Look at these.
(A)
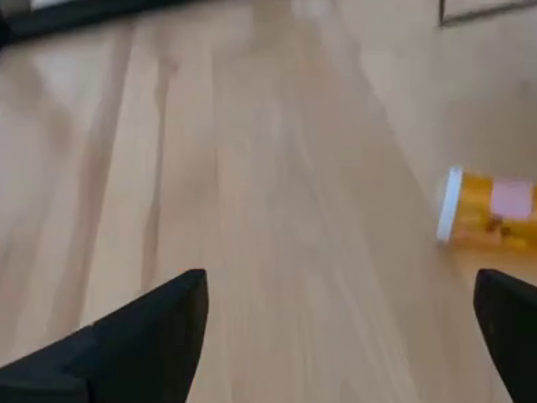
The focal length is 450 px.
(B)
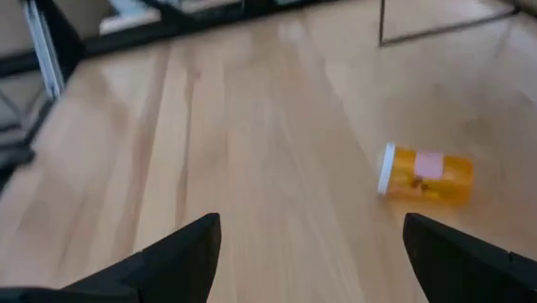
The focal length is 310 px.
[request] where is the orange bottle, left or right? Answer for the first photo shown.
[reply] right
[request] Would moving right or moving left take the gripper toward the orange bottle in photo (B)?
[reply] right
